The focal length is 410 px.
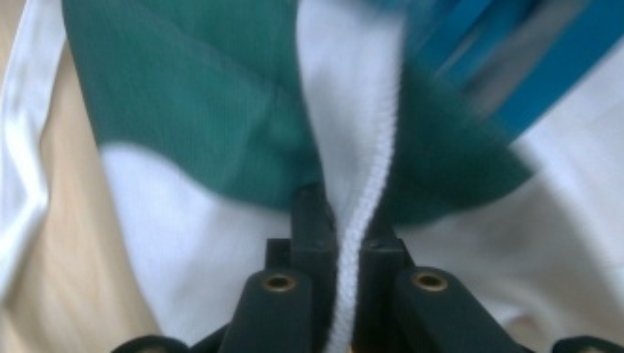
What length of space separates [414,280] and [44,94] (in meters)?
0.23

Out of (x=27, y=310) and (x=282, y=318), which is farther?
(x=27, y=310)

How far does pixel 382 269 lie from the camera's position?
7.9cm

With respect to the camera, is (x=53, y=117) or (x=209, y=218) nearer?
(x=209, y=218)

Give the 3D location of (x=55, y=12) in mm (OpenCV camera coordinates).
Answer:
(-148, -95, 229)

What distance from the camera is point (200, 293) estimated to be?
16.6 cm

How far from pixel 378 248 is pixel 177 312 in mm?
121

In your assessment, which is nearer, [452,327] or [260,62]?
[452,327]

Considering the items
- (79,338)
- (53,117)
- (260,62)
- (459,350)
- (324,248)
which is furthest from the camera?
(53,117)

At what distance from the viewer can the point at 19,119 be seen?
215 mm

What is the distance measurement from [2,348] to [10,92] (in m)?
0.14

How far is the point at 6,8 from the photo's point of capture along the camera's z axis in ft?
0.84

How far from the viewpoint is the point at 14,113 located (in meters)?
0.22

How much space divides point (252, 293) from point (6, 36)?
27.7 cm

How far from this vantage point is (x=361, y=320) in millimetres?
80

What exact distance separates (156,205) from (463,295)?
135 mm

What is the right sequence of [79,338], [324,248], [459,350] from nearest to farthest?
[459,350] → [324,248] → [79,338]

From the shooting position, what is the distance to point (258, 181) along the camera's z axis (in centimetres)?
15.2

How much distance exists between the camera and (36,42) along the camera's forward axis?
22.5 centimetres

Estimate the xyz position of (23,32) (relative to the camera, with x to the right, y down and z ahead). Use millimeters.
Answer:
(-164, -82, 224)

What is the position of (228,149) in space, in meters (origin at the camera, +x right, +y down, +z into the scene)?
(-0.031, -0.010, 0.151)

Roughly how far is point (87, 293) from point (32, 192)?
0.209 feet

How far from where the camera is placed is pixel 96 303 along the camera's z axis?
18.1 centimetres
